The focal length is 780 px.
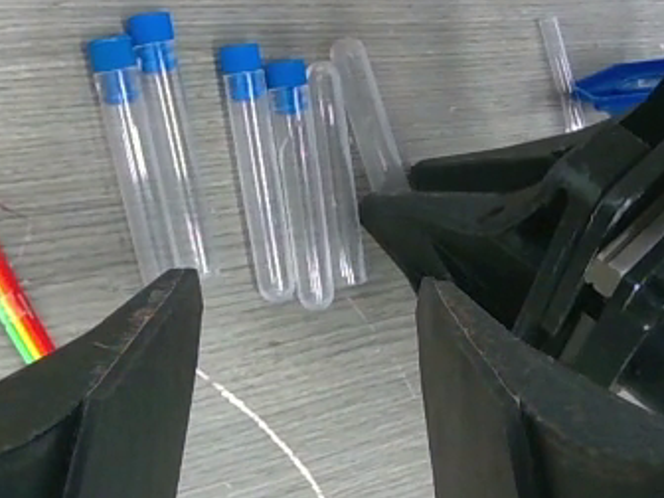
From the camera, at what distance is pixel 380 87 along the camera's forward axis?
27.4 centimetres

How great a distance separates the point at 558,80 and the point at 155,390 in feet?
0.82

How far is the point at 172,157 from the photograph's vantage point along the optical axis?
23.9cm

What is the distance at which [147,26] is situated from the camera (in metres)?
0.22

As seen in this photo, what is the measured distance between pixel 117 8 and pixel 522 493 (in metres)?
0.20

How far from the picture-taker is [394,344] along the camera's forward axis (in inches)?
11.48

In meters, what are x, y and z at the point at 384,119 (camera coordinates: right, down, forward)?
(0.019, -0.047, 0.276)

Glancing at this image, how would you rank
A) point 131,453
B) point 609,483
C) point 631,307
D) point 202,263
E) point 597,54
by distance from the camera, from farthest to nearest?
point 597,54 > point 202,263 > point 631,307 > point 131,453 > point 609,483

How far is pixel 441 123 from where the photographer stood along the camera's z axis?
0.948ft

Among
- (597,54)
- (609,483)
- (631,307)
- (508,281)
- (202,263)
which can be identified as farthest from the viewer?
(597,54)

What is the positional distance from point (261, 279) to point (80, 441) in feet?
0.61

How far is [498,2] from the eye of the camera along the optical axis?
0.969 ft

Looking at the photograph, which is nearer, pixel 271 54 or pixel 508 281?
pixel 508 281

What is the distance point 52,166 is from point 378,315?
0.13m

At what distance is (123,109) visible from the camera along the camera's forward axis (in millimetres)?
229

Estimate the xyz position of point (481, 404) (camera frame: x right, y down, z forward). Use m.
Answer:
(0.018, 0.019, 0.095)

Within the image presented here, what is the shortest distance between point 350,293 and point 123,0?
0.411 ft

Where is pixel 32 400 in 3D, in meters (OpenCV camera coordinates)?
(-0.033, 0.017, 0.085)

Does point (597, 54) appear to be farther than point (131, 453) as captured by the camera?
Yes

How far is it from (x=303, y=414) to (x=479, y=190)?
0.10 m

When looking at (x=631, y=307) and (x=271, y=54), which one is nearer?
(x=631, y=307)

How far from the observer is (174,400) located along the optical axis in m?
0.13

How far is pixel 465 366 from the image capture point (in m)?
0.10
